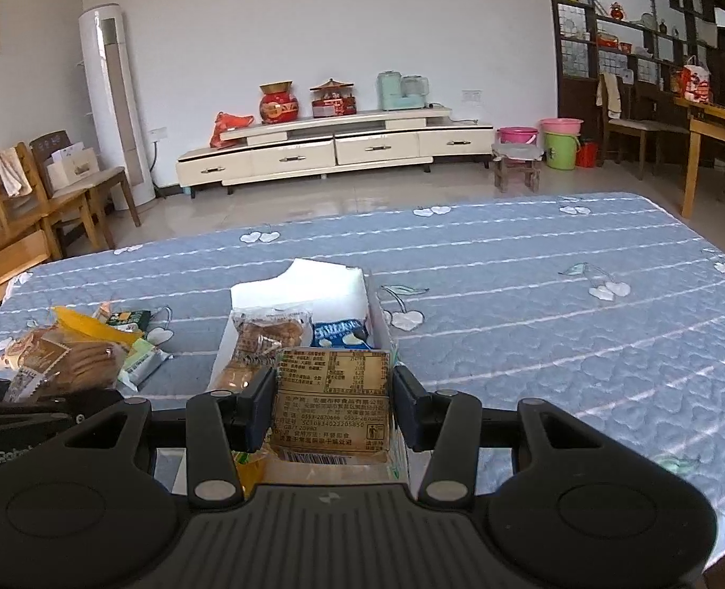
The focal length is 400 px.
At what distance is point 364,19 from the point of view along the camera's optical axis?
2159 mm

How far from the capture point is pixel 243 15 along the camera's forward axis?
81.59 inches

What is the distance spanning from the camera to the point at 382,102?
96.03 inches

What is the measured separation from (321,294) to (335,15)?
98.37 inches

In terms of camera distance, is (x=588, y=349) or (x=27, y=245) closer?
(x=588, y=349)

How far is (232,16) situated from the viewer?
81.40 inches

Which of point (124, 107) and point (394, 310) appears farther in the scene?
point (124, 107)

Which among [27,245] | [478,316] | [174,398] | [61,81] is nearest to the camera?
[174,398]

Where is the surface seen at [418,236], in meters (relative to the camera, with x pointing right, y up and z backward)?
(0.080, 0.084, -0.566)

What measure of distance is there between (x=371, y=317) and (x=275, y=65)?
8.284 ft

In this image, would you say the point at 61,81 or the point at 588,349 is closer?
the point at 588,349

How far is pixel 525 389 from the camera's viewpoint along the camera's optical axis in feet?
0.975

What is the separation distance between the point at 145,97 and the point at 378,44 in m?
1.685

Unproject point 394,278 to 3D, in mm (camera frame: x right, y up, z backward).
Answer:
(38, 19, -469)

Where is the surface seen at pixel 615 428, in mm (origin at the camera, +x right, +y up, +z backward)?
(193, -102, -244)

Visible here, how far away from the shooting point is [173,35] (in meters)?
2.074

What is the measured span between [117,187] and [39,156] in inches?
27.61

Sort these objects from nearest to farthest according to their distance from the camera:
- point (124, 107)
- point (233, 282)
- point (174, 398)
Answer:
point (174, 398)
point (233, 282)
point (124, 107)

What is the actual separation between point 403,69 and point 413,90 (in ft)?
0.550

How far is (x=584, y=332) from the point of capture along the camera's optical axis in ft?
1.146

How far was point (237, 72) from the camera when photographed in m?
2.291

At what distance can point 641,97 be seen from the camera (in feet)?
7.732

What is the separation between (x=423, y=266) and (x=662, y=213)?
532 millimetres
